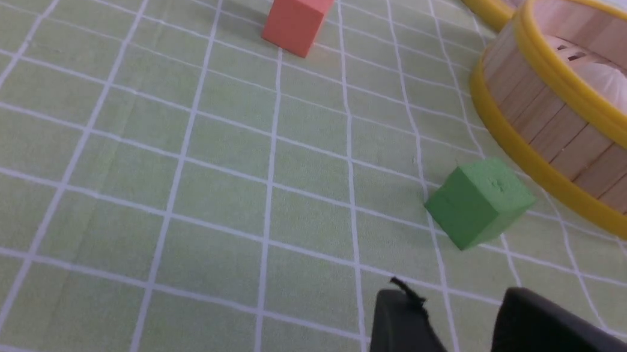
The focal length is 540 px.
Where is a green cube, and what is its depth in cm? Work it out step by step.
Pixel: (480, 202)
Edge pixels: (443, 230), (512, 171)
Size in the image = √((512 − 443)² + (230 − 171)²) = 91 px
Physical size ≈ 5.0 cm
Distance = focal length × physical size / size in the image = 540 × 5.0 / 91 = 29.7 cm
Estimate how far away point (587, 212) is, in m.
0.358
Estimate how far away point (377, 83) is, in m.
0.392
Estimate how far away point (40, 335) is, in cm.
19.6
